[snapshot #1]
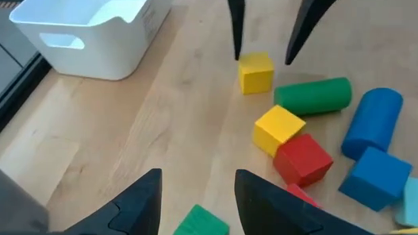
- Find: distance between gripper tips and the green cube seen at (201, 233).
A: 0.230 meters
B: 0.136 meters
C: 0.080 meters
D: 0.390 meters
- C
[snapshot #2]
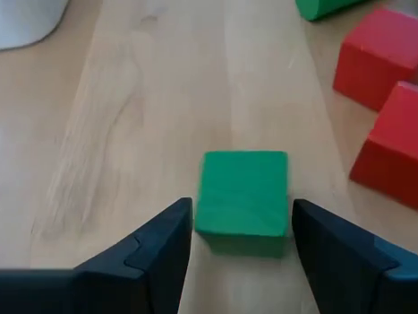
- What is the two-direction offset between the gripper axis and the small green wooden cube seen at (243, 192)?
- left by 0.002 meters, then up by 0.015 meters
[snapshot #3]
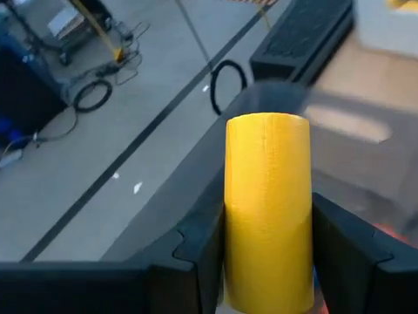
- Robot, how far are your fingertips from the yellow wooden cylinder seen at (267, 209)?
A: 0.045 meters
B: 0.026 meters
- B
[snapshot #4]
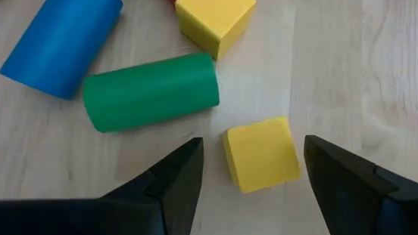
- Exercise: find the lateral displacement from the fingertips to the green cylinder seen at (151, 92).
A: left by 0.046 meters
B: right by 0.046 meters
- A
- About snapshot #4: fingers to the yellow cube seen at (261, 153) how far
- 0.007 meters
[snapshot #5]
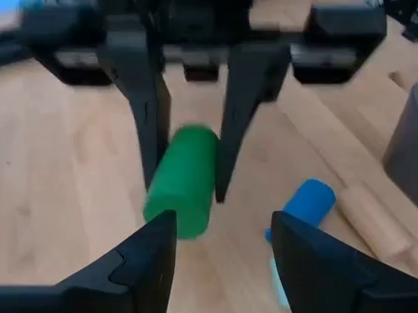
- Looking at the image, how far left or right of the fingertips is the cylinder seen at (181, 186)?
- left by 0.017 meters
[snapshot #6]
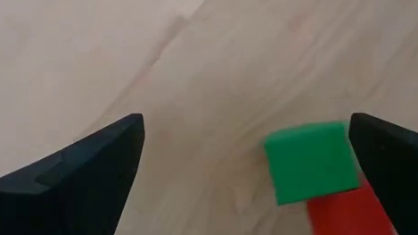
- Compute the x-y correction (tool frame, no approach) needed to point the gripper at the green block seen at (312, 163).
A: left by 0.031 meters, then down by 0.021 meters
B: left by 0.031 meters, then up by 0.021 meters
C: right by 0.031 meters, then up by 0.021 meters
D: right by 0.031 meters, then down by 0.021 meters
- D
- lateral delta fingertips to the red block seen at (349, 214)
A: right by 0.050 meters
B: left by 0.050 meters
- A
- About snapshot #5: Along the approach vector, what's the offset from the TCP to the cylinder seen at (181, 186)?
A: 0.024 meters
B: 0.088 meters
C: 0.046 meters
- A
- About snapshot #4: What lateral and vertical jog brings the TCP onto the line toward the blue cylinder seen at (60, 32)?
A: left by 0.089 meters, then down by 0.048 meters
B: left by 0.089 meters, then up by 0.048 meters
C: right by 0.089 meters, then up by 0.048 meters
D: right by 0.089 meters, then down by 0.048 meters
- B
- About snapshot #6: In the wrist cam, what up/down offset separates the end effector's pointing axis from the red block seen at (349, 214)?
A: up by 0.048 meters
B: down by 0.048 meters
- B
